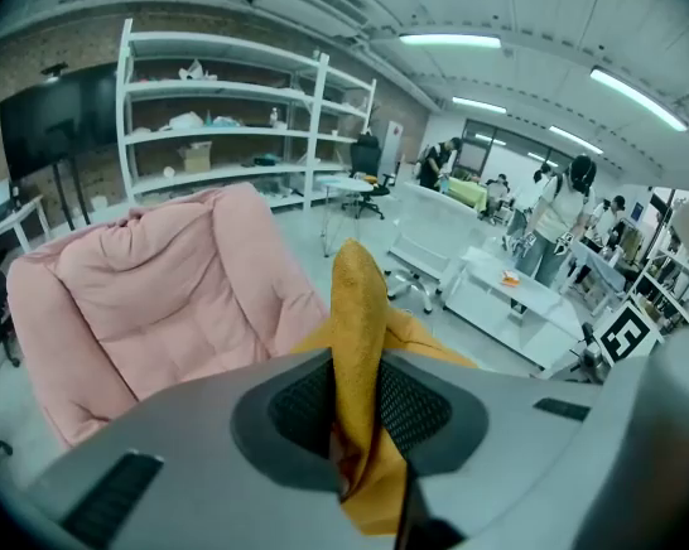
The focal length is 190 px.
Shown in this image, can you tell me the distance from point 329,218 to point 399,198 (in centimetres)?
215.4

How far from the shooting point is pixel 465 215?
2.689ft

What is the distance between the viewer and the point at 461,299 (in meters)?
1.29

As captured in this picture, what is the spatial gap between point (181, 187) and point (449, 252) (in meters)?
2.73

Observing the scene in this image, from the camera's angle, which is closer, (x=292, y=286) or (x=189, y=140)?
(x=292, y=286)

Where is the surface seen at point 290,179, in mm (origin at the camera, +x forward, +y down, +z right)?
(2738, -1492, -866)

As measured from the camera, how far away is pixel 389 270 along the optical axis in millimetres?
1735

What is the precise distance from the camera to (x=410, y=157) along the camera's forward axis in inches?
193.50

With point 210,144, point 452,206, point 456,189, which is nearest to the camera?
point 452,206

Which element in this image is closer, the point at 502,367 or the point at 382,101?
the point at 502,367

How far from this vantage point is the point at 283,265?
17.51 inches

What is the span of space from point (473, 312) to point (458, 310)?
0.376 feet

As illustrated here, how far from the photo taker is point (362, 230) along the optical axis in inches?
91.28

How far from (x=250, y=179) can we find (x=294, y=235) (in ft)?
3.85

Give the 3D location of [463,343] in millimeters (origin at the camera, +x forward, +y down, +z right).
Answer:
(1185, 504, 829)

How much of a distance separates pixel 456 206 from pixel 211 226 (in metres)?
1.00

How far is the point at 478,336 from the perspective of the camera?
1.24 m

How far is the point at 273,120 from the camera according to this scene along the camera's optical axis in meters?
1.63

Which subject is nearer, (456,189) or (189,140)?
(189,140)

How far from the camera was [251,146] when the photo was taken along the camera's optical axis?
2.04m

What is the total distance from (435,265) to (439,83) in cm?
458.2

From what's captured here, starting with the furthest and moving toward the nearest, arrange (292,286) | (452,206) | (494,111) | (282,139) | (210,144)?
(494,111) → (282,139) → (210,144) → (452,206) → (292,286)

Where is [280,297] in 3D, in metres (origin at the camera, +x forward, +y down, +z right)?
(0.450, 0.055, -0.153)
